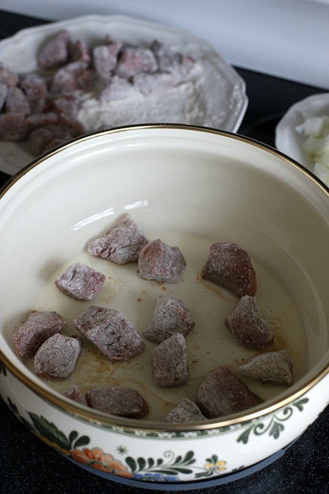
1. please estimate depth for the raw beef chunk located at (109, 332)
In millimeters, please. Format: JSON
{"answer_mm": 489}
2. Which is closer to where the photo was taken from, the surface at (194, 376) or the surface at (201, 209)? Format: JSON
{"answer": "surface at (194, 376)"}
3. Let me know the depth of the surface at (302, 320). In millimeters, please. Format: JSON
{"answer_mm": 515}
